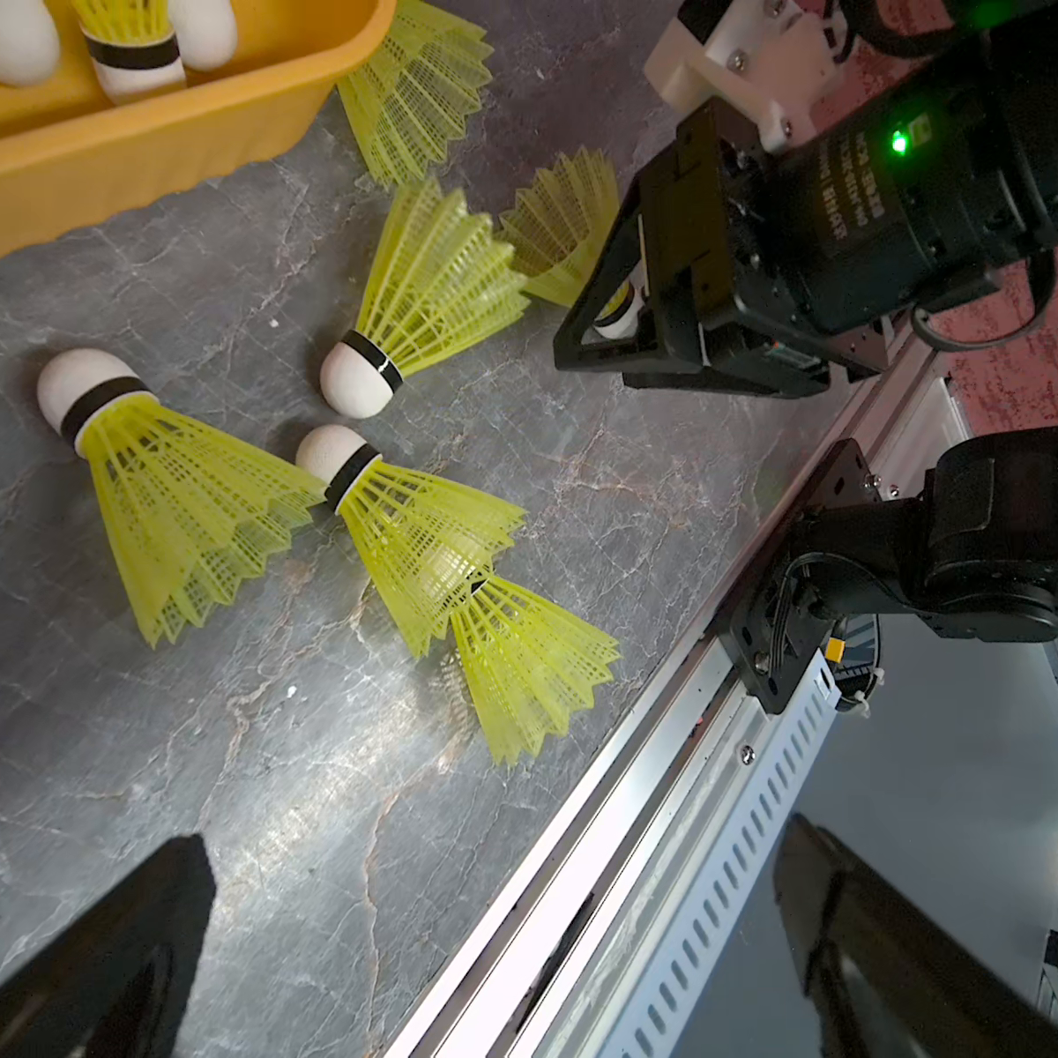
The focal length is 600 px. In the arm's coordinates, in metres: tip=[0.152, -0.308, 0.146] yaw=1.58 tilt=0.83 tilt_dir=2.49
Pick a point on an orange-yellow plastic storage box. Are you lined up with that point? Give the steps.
Orange-yellow plastic storage box: pixel (48, 160)
Spot straight below the gripper: (279, 734)
Error right in the image ≈ -0.074 m
Error up in the image ≈ 0.132 m
Image right, in the arm's axes = (cos(yaw), sin(yaw)) = (cos(1.58), sin(1.58)) = (-0.009, 1.000)
Image up, in the arm's axes = (-sin(yaw), cos(yaw)) = (-1.000, -0.009)
Move = error right * image right + error up * image up = -0.074 * (-0.009, 1.000) + 0.132 * (-1.000, -0.009) = (-0.131, -0.075) m
Target = tip + move = (0.152, -0.308) + (-0.131, -0.075) = (0.021, -0.383) m
Length of the move = sqrt((-0.131)^2 + (-0.075)^2) = 0.151 m
Lined up (within 0.02 m)? 0.151 >= 0.02, so no
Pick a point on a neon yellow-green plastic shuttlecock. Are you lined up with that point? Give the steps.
Neon yellow-green plastic shuttlecock: pixel (412, 93)
Spot straight below the gripper: (279, 734)
Error right in the image ≈ 0.029 m
Error up in the image ≈ 0.224 m
Image right, in the arm's axes = (cos(yaw), sin(yaw)) = (cos(1.58), sin(1.58)) = (-0.009, 1.000)
Image up, in the arm's axes = (-sin(yaw), cos(yaw)) = (-1.000, -0.009)
Move = error right * image right + error up * image up = 0.029 * (-0.009, 1.000) + 0.224 * (-1.000, -0.009) = (-0.224, 0.027) m
Target = tip + move = (0.152, -0.308) + (-0.224, 0.027) = (-0.072, -0.281) m
Length of the move = sqrt((-0.224)^2 + 0.027^2) = 0.226 m
Lined up (within 0.02 m)? 0.226 >= 0.02, so no
